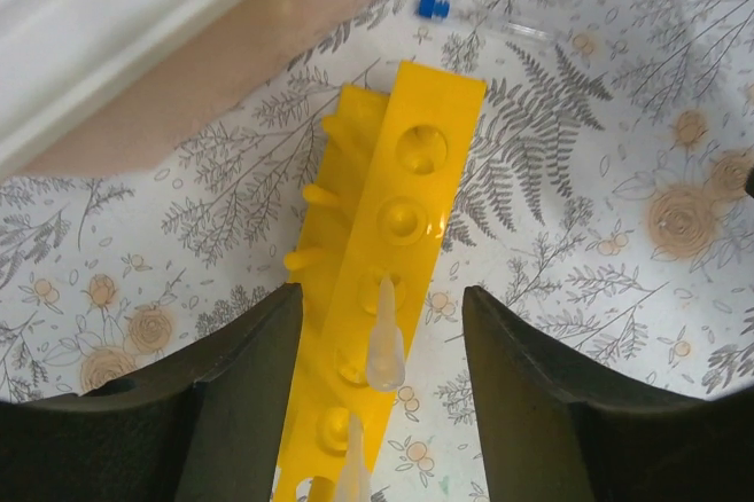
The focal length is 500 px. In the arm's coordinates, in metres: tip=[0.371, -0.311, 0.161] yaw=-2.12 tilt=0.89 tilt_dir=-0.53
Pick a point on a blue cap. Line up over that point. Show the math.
Blue cap: pixel (433, 6)
Going straight down, the gripper lands at: (388, 278)
Error right in the picture: about 0.024 m
Error up in the picture: about 0.154 m
Picture right, in the arm's axes = (cos(yaw), sin(yaw)) = (cos(-2.12), sin(-2.12)) = (-0.522, -0.853)
Picture up, in the arm's axes = (-sin(yaw), cos(yaw)) = (0.853, -0.522)
Move = error right * picture right + error up * picture up = 0.024 * (-0.522, -0.853) + 0.154 * (0.853, -0.522) = (0.119, -0.101) m
New position = tip + move = (0.371, -0.311) + (0.119, -0.101) = (0.490, -0.412) m
Distance to move = sqrt(0.119^2 + (-0.101)^2) = 0.156 m
Lined up to begin with (within 0.02 m)? 0.156 >= 0.02, so no
